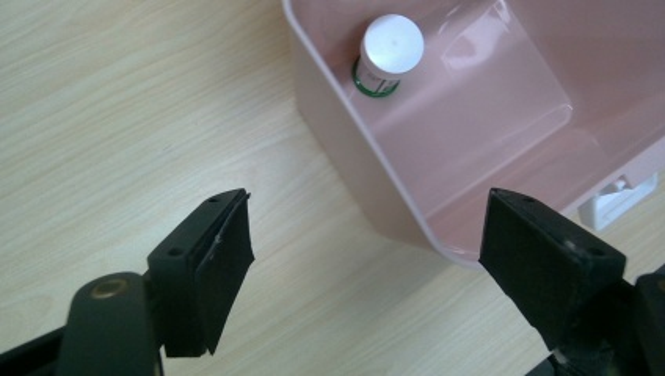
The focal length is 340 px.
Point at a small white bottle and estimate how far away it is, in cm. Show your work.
Pixel: (394, 41)
Edges: (363, 44), (411, 68)
Size in the image = sqrt((411 - 363)^2 + (68 - 44)^2) = 54 px
Physical size ≈ 3.4 cm
Distance from the camera = focal length * physical size / size in the image = 340 * 3.4 / 54 = 21.4 cm
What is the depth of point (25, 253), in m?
0.237
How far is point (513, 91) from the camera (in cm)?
29.0
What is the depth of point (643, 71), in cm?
23.4
